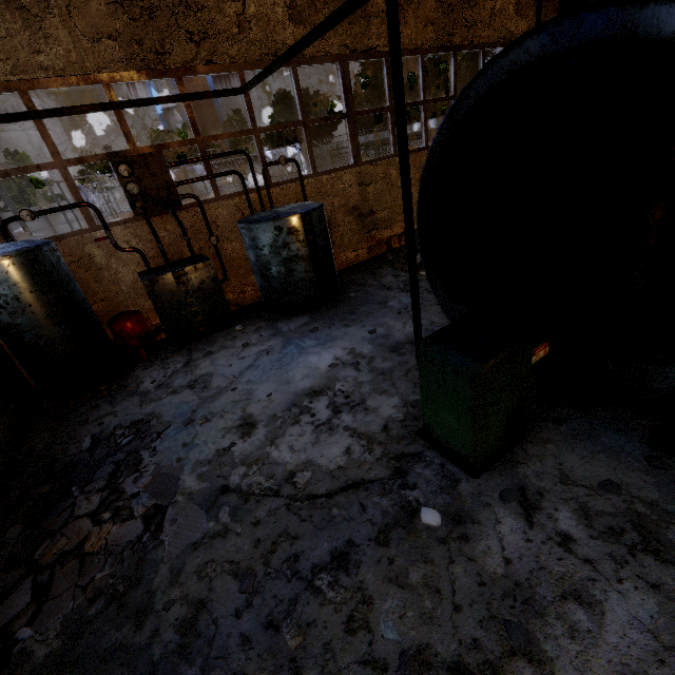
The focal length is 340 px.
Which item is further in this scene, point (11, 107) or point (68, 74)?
point (11, 107)

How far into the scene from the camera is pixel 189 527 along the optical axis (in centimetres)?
355

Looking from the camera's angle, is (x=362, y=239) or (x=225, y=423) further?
(x=362, y=239)

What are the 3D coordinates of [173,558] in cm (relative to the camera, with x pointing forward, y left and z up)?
(330, 161, -216)

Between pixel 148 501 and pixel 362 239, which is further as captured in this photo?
pixel 362 239

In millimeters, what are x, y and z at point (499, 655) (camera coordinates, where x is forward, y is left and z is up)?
(2287, -1097, -2155)

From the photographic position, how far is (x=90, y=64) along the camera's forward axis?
6.00 m

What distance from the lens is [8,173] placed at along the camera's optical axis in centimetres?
593

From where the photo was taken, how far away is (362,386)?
5.09m

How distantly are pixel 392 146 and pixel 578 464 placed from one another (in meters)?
9.45

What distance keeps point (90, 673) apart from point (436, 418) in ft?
11.9

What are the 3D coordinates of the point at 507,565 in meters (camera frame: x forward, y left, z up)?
(2.73, -1.38, -1.85)

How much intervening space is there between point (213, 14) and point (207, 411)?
7701mm

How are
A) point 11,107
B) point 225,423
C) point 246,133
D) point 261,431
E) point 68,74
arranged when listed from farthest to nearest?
point 11,107, point 246,133, point 68,74, point 225,423, point 261,431

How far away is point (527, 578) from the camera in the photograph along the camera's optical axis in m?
2.62

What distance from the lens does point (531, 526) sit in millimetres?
2953

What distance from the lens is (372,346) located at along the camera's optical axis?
6.03m

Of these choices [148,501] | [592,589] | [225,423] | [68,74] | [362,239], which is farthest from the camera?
[362,239]

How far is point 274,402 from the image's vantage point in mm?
5152

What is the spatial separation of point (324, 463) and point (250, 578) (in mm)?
1330

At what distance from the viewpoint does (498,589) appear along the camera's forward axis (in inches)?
103

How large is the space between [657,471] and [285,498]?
3.63 meters

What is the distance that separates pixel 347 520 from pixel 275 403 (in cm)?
223
